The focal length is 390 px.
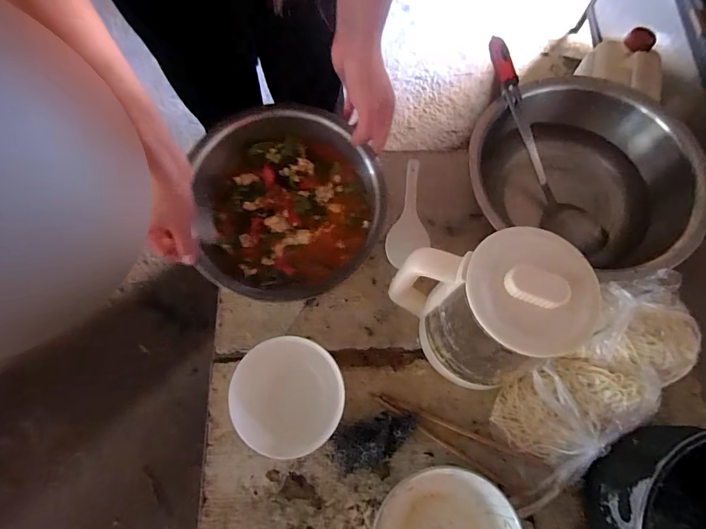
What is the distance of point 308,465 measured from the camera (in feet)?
1.697

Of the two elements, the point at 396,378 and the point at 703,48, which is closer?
the point at 396,378

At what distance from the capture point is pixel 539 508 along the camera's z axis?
49.6 centimetres

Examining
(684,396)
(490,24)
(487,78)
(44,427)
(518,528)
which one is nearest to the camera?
(518,528)

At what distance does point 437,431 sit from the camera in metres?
0.535

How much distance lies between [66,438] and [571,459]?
3.833 ft

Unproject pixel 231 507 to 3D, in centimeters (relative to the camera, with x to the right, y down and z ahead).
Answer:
(-15.4, 31.0, 50.0)

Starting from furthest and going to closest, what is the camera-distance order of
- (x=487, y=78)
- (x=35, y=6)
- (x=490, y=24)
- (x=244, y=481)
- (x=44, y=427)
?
(x=490, y=24)
(x=487, y=78)
(x=44, y=427)
(x=244, y=481)
(x=35, y=6)

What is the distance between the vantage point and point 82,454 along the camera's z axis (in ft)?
3.299

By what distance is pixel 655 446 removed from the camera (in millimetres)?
461

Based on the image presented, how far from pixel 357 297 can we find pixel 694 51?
3.552 ft

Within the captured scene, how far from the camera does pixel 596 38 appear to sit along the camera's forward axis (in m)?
1.340

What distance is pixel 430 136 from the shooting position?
1.378m

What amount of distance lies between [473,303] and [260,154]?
1.191ft

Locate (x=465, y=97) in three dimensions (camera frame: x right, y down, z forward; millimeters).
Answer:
(407, -608, 1425)

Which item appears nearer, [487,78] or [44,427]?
[44,427]

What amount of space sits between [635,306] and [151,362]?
1045 millimetres

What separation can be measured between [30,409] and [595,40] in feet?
6.714

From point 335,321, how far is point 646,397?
416mm

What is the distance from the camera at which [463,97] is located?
56.03 inches

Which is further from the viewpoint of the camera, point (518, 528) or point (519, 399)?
point (519, 399)

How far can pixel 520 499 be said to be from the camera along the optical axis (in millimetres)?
505

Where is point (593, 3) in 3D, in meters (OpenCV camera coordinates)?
(0.822, -0.891, 1.342)
